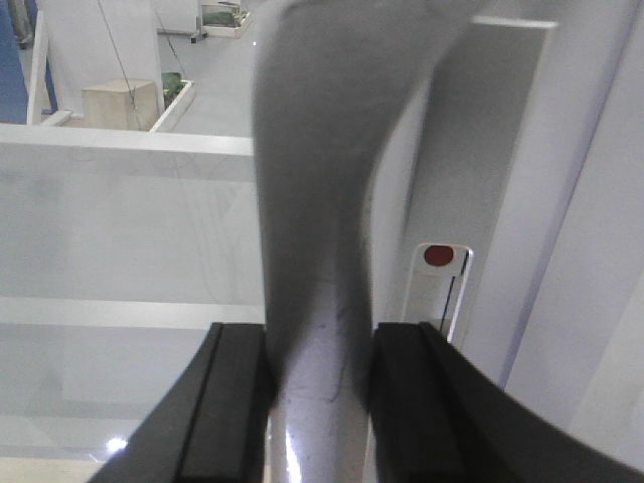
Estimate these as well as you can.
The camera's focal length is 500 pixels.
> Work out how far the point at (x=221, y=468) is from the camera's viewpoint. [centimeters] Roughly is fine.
That's 7 centimeters.
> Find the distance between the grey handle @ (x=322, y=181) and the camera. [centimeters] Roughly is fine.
8 centimeters.
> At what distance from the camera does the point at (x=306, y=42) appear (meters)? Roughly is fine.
Depth: 0.07 meters.
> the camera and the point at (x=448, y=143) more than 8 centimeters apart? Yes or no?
Yes.
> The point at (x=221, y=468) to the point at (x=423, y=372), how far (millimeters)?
Just about 41 millimeters.
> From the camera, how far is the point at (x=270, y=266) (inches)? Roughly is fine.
Roughly 4 inches from the viewpoint.
